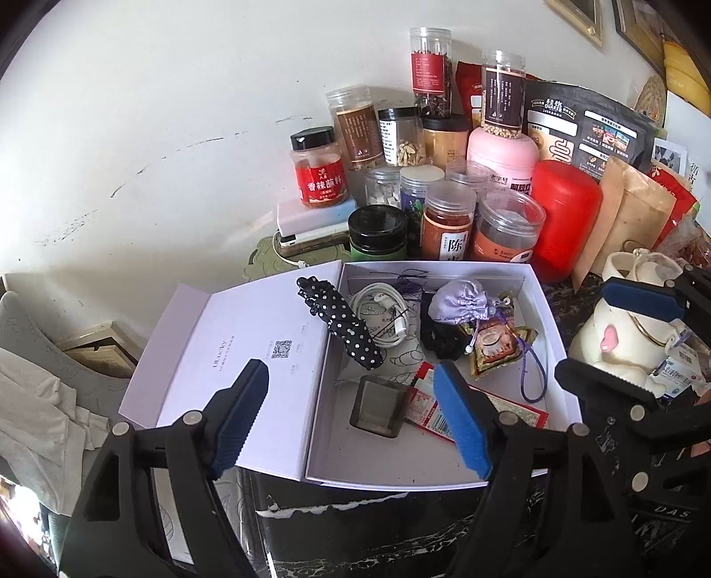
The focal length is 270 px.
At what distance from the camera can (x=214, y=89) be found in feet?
0.893

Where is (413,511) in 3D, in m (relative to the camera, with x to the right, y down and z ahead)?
(0.053, 0.192, 0.170)

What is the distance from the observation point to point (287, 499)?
186mm

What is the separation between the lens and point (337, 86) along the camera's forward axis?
31.3 centimetres

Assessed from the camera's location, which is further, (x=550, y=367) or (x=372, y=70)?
(x=372, y=70)

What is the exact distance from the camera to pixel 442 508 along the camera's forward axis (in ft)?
0.548

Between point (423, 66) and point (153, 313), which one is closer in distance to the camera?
point (423, 66)

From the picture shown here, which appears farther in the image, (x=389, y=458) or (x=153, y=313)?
(x=153, y=313)

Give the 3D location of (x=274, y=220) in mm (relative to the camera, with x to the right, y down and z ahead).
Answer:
(-131, -111, 441)

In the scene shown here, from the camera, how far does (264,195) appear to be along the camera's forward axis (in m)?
0.406

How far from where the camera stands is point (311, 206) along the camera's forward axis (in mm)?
378

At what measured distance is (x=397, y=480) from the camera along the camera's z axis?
0.622 ft

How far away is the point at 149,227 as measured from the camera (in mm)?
379

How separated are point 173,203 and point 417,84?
0.420 metres

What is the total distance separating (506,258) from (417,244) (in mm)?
124

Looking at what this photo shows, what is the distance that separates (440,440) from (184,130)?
501 mm

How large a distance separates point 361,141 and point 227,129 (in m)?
0.196
